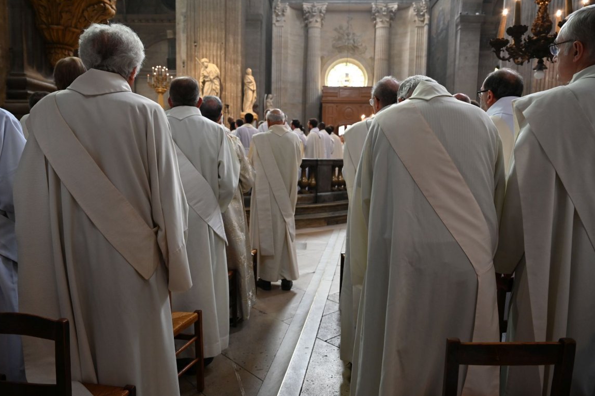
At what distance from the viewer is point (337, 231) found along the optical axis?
809cm

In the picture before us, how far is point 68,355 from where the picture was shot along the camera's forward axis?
1.47 m

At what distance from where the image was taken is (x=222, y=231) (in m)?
3.25

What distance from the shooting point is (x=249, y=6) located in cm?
1795

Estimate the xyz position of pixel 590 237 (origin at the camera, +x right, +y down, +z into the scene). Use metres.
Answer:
(1.11, 0.15, 1.75)

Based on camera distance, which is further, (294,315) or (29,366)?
(294,315)

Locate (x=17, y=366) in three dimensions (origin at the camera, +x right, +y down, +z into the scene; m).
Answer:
(-1.33, 0.80, 2.17)

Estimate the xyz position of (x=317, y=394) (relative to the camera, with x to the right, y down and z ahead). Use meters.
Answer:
(0.13, 1.21, 2.84)

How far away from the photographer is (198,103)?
324 centimetres

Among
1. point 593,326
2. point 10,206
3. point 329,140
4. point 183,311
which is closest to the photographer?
point 593,326

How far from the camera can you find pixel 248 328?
388 centimetres

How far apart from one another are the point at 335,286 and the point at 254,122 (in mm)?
10902

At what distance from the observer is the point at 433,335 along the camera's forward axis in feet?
6.23

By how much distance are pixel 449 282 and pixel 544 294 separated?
13.8 inches

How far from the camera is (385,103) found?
2846mm

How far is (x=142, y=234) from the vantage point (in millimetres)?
1910

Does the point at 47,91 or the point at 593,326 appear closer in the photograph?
the point at 593,326

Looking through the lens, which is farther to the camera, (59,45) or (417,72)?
(417,72)

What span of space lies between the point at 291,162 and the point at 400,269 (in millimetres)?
3071

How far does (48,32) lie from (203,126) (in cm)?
191

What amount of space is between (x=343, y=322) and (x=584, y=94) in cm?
186

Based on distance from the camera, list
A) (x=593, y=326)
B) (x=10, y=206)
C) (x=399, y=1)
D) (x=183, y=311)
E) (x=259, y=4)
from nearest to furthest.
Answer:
(x=593, y=326) → (x=10, y=206) → (x=183, y=311) → (x=259, y=4) → (x=399, y=1)

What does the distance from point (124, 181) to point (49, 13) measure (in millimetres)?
2790
